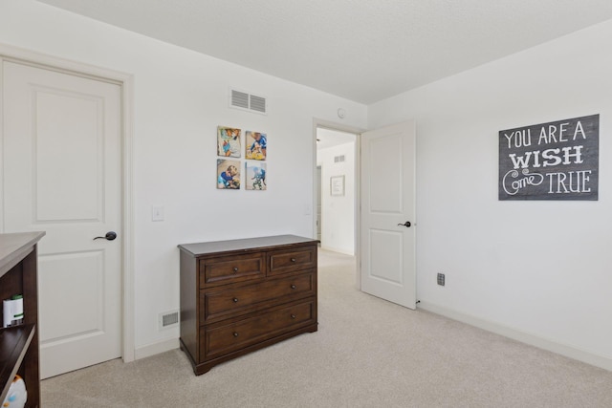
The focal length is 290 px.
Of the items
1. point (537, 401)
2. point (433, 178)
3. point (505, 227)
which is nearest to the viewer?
point (537, 401)

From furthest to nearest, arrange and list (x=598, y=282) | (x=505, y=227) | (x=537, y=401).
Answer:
(x=505, y=227), (x=598, y=282), (x=537, y=401)

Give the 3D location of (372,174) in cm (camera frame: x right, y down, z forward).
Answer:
(86, -38, 374)

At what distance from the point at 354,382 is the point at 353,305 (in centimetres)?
145

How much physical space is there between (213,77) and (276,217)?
147 cm

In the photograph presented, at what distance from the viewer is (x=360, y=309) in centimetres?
331

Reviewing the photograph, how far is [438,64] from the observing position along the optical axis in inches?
111

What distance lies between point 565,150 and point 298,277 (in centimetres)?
244

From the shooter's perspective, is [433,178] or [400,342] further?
[433,178]

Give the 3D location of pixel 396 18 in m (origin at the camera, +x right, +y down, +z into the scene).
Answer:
(0.66, -1.35, 2.11)

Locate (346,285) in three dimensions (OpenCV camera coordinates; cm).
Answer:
(59, 118, 421)

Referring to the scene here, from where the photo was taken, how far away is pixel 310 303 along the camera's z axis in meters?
2.73

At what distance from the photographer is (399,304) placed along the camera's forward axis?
3.43 m

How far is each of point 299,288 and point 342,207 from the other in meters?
4.26

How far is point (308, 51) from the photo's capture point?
256 centimetres

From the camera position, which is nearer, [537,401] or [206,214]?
[537,401]

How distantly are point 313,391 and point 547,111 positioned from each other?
113 inches

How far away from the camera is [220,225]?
2.70 m

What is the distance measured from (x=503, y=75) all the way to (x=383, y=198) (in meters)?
1.69

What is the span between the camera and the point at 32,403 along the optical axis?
1274 mm

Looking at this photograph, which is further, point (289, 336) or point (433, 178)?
point (433, 178)

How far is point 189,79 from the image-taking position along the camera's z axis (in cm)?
252

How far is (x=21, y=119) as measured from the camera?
6.28 feet
